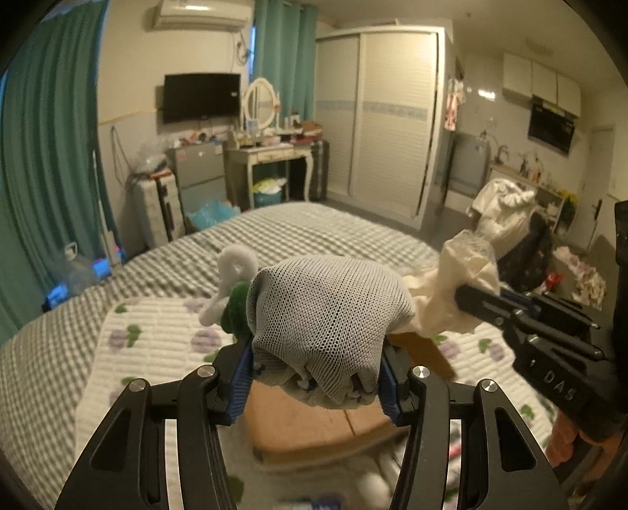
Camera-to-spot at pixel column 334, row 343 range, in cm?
8 cm
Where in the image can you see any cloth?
column 455, row 282
